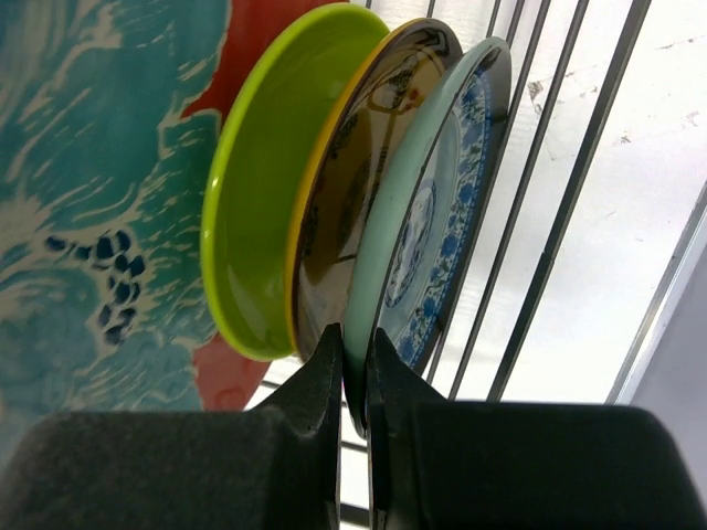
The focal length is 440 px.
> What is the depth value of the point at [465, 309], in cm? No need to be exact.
28 cm.
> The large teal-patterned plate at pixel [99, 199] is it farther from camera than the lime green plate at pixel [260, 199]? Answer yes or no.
No.
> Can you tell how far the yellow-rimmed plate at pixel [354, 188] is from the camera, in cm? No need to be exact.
Depth: 16 cm.
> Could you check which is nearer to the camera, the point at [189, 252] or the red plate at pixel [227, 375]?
The point at [189, 252] is closer.
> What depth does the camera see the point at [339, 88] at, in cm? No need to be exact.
Around 16 cm.
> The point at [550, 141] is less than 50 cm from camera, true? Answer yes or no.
Yes.
